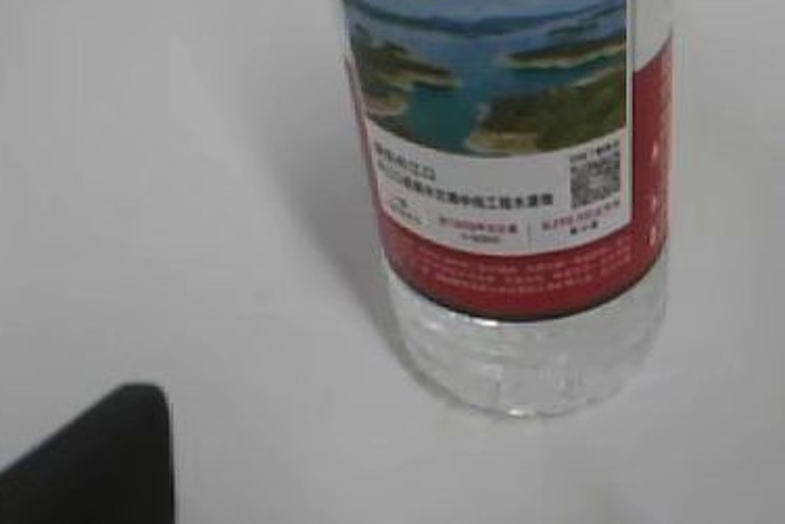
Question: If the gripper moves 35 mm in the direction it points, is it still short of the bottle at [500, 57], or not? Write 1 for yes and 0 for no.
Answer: 1

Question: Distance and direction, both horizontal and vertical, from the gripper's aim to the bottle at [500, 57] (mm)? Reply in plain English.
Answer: You'd go 4 mm to the left and 35 mm up.

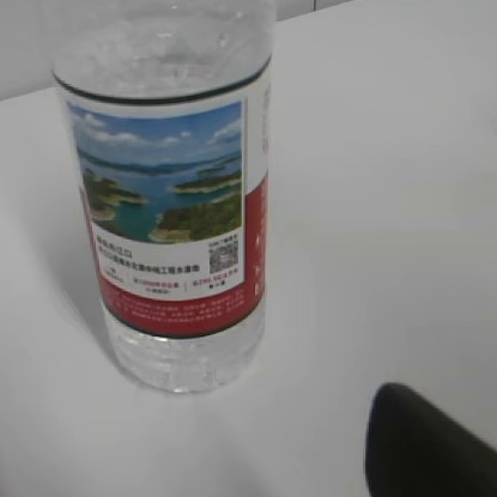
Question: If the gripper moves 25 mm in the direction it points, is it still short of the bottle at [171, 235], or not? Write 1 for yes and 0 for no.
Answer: 1

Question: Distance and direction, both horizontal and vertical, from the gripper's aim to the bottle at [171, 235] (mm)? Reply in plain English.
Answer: You'd go 3 mm to the left and 20 mm up.

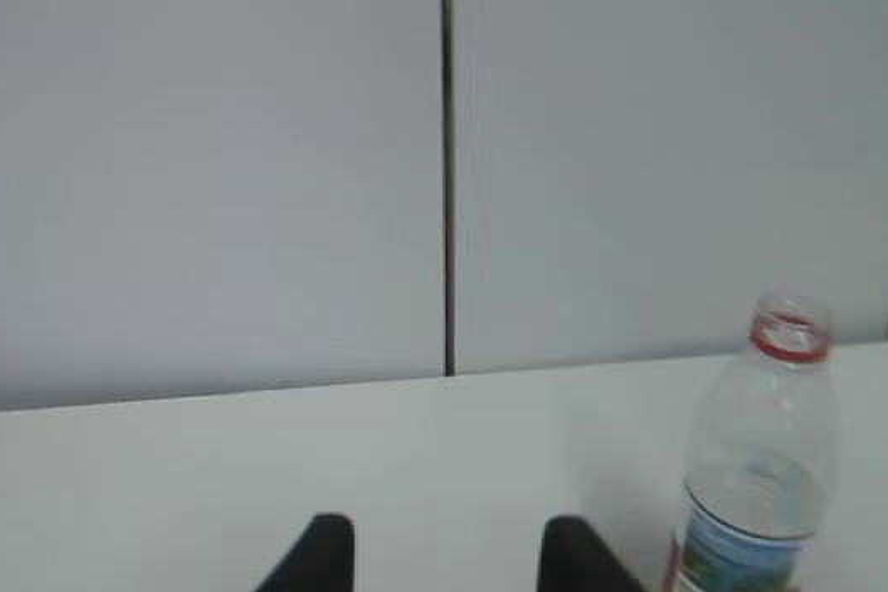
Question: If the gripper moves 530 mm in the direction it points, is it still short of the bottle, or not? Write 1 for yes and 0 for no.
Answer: 0

